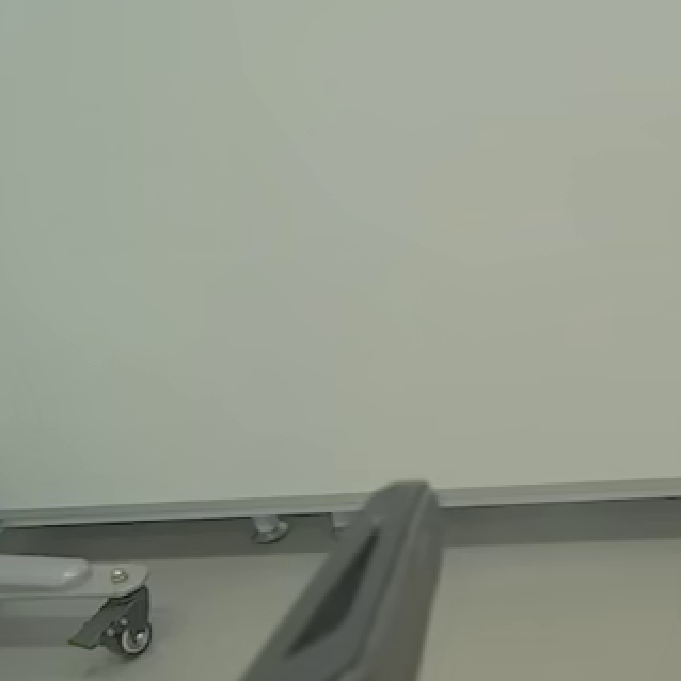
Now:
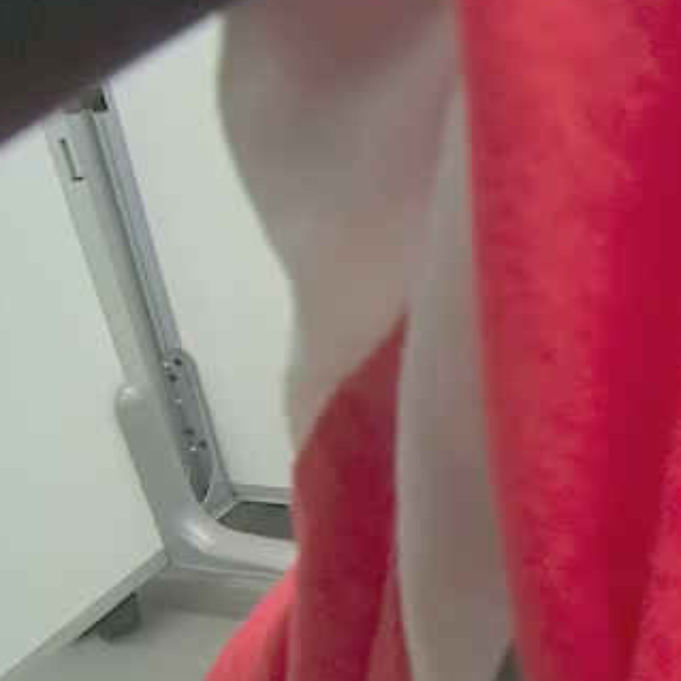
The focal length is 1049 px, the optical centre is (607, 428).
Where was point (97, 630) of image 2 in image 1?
out of view
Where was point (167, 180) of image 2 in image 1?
out of view
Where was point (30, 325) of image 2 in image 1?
out of view
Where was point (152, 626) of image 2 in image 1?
out of view
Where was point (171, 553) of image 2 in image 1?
out of view
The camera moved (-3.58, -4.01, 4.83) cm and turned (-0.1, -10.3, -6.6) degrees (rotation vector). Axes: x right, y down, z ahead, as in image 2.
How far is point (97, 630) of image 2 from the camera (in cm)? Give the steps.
Same point in image 1: out of view, so can't triangulate
Depth by eye ≈ 103.5 cm
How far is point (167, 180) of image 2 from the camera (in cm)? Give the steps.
Same point in image 1: out of view, so can't triangulate
Depth by eye ≈ 97.9 cm
